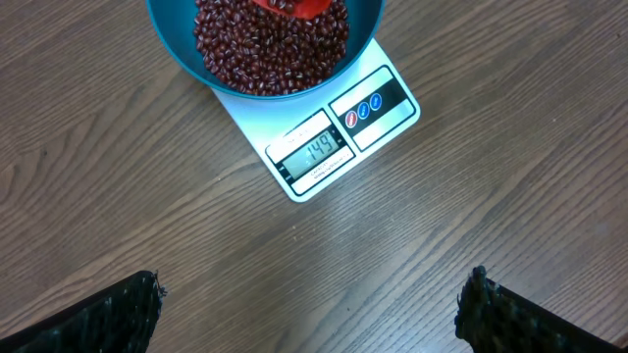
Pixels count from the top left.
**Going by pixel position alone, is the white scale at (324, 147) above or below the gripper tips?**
The white scale at (324, 147) appears above the gripper tips in the picture.

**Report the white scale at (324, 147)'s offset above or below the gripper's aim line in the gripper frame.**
It's 36 millimetres down.

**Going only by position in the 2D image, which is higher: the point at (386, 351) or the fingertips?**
The fingertips are higher in the 2D image.

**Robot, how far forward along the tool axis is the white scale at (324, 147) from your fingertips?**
That'd be 214 millimetres.

